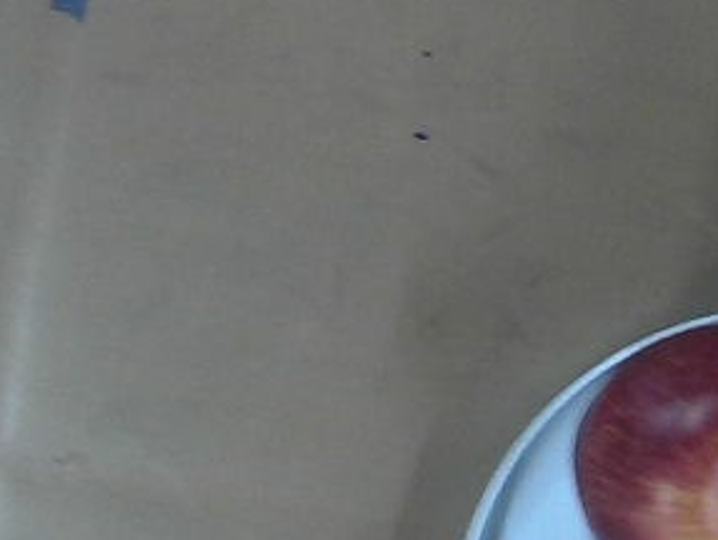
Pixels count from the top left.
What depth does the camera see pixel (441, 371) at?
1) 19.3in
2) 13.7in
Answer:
2
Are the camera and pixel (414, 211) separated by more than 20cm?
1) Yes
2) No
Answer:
1
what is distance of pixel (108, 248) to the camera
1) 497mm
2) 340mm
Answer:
2
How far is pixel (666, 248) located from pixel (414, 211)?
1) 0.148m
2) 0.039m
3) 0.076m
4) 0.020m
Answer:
3
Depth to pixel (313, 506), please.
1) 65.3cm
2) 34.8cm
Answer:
2
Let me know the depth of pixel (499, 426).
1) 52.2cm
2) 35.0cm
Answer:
2
